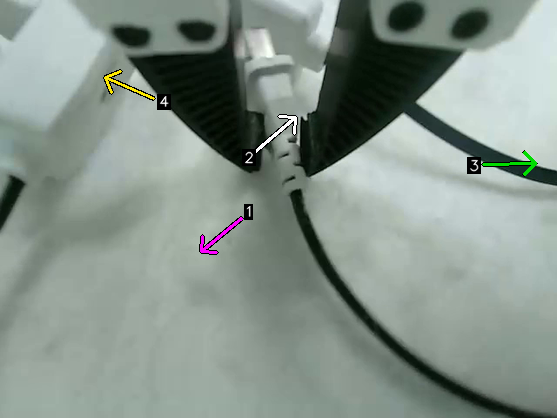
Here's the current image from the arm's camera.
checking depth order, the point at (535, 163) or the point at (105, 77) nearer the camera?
point at (105, 77)
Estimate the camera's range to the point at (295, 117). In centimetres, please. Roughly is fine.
13
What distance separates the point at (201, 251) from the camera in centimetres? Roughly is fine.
11
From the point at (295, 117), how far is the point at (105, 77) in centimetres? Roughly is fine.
6
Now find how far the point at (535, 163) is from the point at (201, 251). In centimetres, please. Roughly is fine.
12
